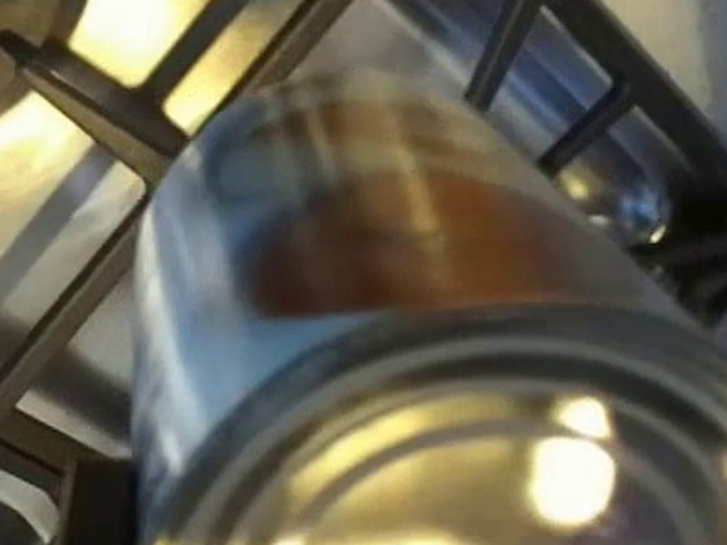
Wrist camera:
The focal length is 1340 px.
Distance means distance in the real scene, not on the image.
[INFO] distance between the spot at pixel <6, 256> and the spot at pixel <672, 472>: 449 mm
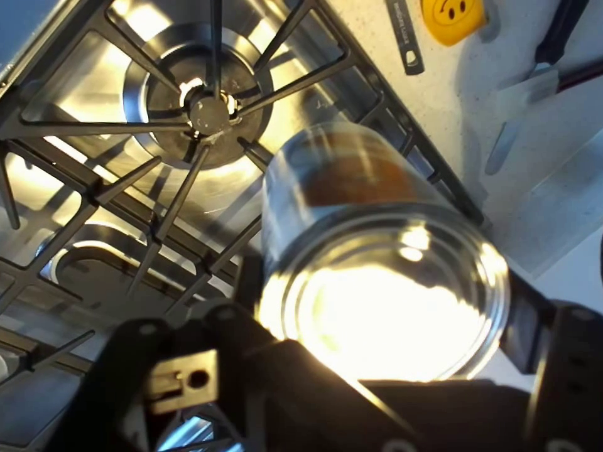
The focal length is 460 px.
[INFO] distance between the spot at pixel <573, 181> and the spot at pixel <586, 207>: 46 mm
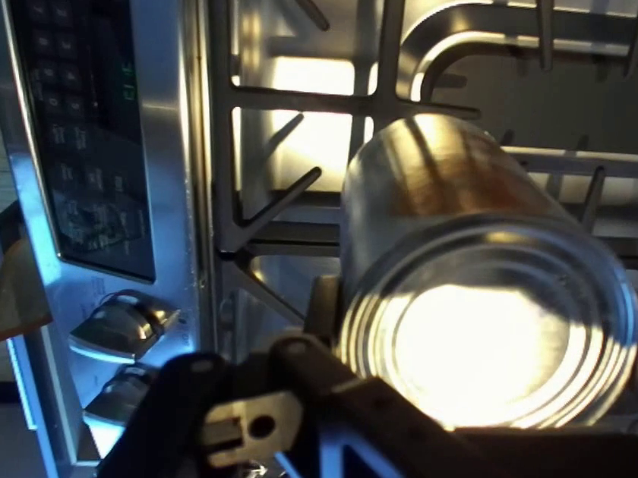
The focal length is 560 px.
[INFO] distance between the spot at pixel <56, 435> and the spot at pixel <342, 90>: 1219 mm
